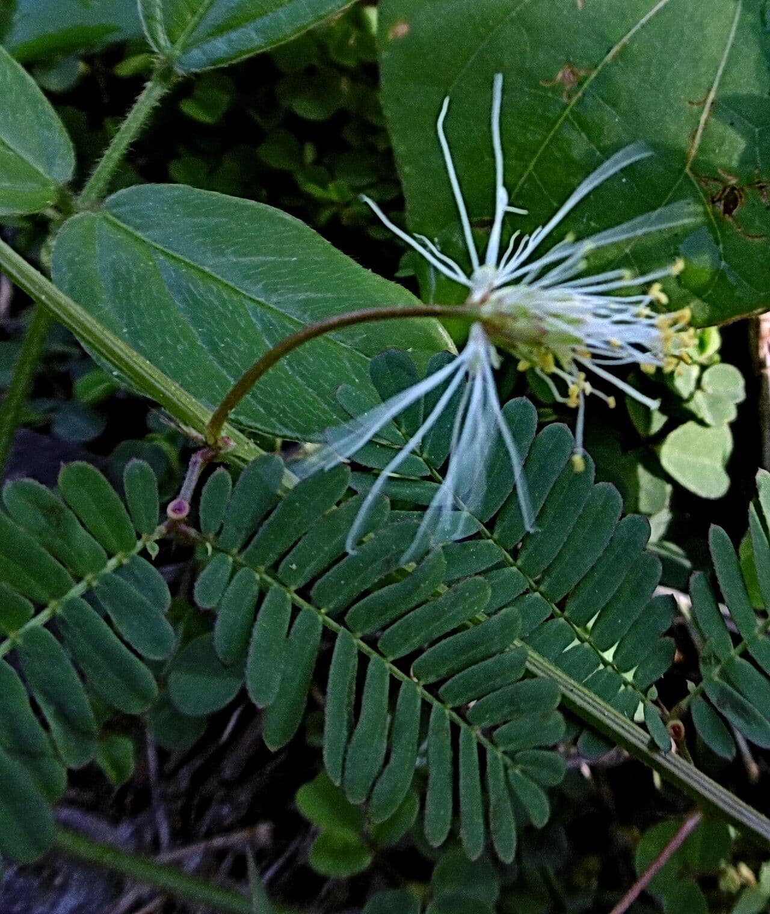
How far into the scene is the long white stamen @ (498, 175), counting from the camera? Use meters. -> Maybe 0.072 m.
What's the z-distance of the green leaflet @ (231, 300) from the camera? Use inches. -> Looks like 3.0 in.
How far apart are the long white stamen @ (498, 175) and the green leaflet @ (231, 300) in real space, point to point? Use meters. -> Looks like 0.017 m.
